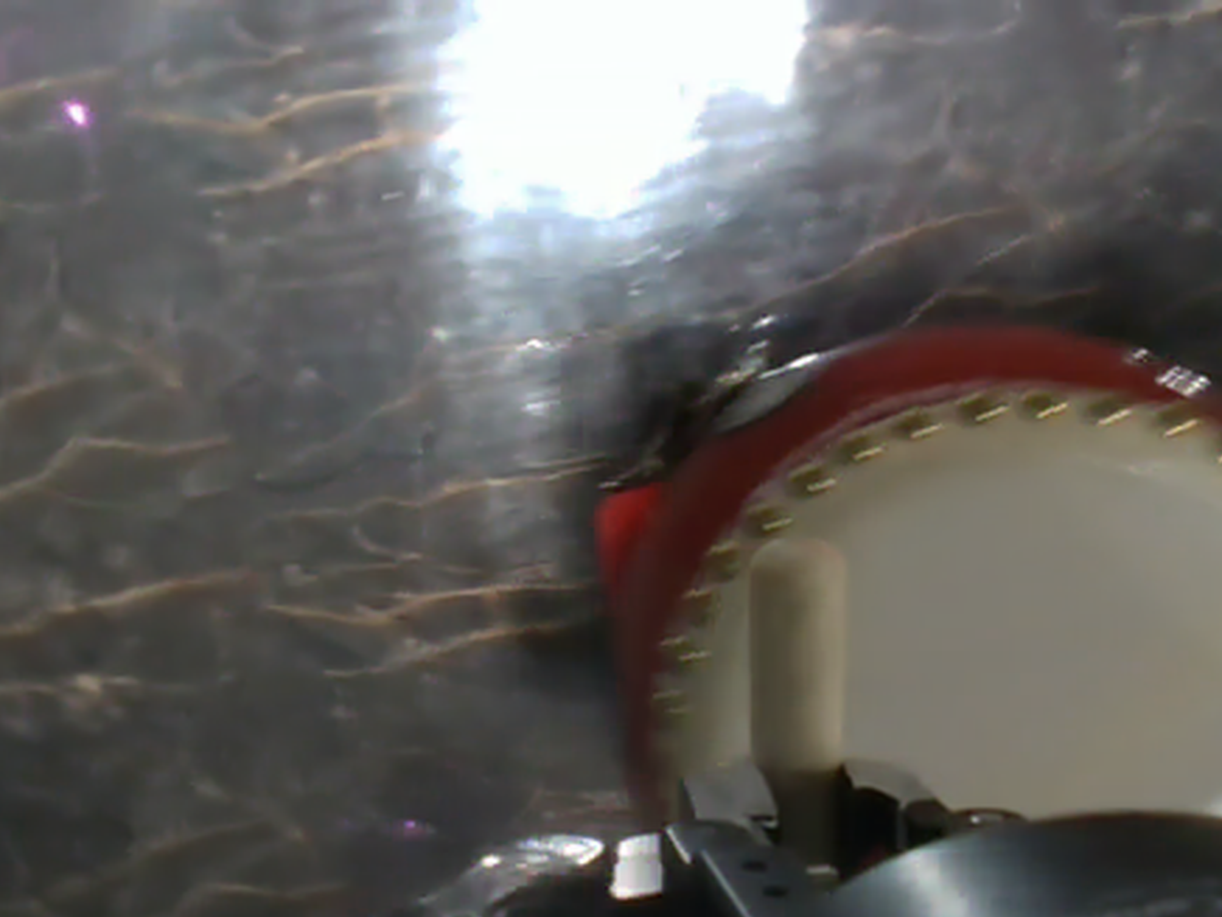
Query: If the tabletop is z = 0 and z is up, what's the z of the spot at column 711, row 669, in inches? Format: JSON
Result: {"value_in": 4.3}
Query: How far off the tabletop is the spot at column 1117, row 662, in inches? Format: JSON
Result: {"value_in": 4.5}
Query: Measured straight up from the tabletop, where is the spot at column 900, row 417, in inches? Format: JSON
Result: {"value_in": 4.1}
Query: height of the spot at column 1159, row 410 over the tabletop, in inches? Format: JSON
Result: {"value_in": 4.1}
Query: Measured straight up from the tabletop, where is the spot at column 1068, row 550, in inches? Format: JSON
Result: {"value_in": 4.4}
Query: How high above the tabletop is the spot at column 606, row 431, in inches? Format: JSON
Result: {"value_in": 0.0}
